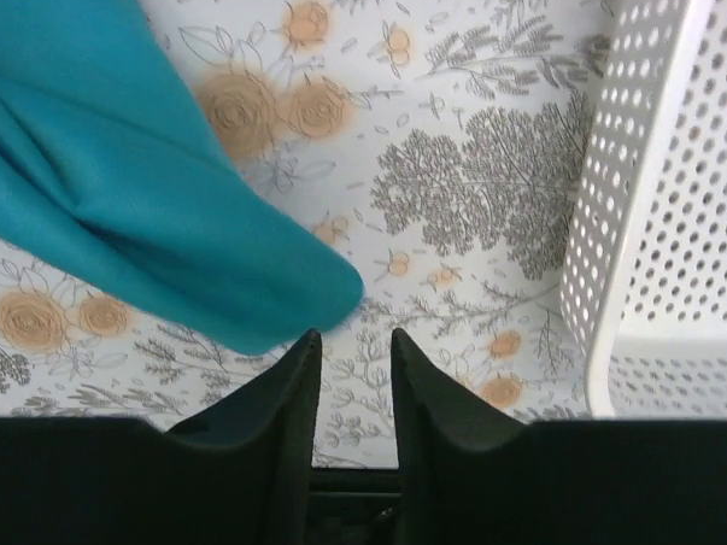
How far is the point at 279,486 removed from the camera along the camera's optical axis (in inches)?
2.83

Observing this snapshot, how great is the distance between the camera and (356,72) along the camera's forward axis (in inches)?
9.30

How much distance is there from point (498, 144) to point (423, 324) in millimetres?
115

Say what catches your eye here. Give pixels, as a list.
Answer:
- white mesh basket (649, 224)

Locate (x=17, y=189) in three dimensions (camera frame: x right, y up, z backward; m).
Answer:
(-0.151, 0.036, -0.203)

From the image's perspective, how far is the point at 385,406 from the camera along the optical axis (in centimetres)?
32.0

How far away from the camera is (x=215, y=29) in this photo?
8.78 inches

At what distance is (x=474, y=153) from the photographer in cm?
25.8

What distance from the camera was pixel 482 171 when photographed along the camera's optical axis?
0.262 metres

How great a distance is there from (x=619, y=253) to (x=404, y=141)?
0.121 metres

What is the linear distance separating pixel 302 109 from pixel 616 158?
15.0 cm

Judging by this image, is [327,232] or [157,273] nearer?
[157,273]

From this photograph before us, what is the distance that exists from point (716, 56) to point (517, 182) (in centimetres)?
11.5

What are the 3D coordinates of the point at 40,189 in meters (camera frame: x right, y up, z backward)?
(-0.143, 0.037, -0.207)

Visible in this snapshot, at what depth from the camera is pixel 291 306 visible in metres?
0.267

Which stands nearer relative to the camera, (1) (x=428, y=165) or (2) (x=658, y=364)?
(1) (x=428, y=165)

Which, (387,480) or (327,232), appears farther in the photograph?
(387,480)

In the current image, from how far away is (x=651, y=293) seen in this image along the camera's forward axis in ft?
0.961
